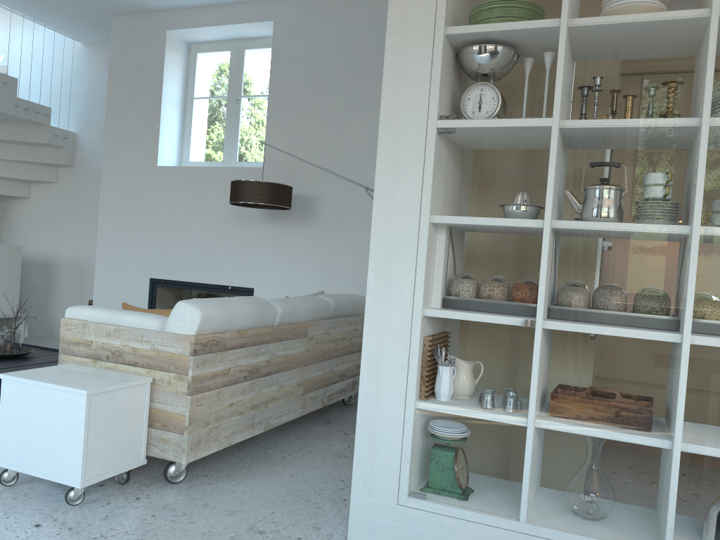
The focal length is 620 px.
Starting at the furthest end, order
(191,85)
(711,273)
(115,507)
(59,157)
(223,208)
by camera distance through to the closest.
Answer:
(59,157) > (191,85) > (223,208) > (115,507) > (711,273)

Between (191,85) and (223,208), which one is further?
(191,85)

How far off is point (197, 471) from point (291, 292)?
224 centimetres

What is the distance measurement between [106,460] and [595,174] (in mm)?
2226

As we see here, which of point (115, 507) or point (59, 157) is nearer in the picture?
point (115, 507)

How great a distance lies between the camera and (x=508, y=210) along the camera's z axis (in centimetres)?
217

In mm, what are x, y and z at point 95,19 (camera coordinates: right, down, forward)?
(-2536, -2483, 5988)

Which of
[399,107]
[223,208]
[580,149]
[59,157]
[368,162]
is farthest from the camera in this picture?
[59,157]

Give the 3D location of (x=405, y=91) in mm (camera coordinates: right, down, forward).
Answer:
(168, -692, 2309)

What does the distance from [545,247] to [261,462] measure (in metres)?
1.95

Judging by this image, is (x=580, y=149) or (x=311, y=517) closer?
(x=580, y=149)

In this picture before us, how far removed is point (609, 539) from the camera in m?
2.04

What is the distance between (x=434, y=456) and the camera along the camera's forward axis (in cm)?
227

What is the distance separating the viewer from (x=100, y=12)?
5.80m

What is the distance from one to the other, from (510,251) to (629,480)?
0.84m

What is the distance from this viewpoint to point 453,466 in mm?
2241

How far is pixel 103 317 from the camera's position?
9.89 ft

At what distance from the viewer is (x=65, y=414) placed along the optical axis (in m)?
2.52

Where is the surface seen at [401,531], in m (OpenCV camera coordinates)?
(0.15, 0.93, 2.30)

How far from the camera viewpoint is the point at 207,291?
547 cm

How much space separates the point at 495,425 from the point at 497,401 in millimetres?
87

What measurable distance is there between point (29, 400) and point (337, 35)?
3.63 m

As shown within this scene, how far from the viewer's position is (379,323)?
234 cm
